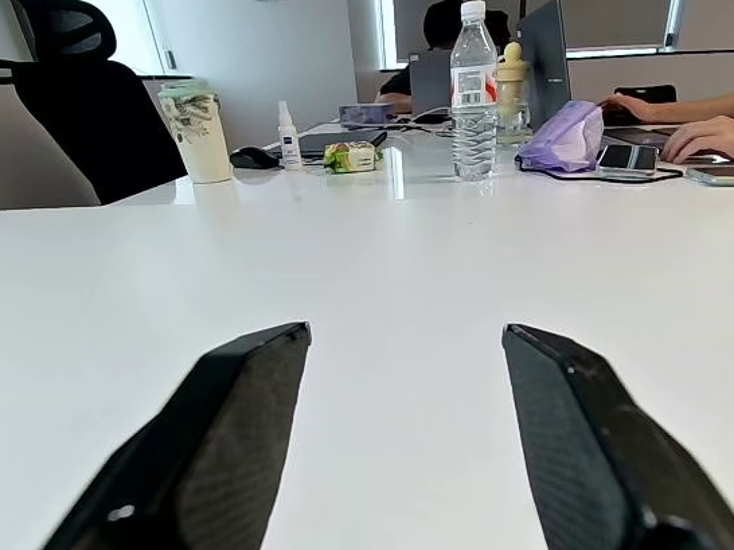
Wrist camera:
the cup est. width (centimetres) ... 7.5
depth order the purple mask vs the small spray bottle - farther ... small spray bottle
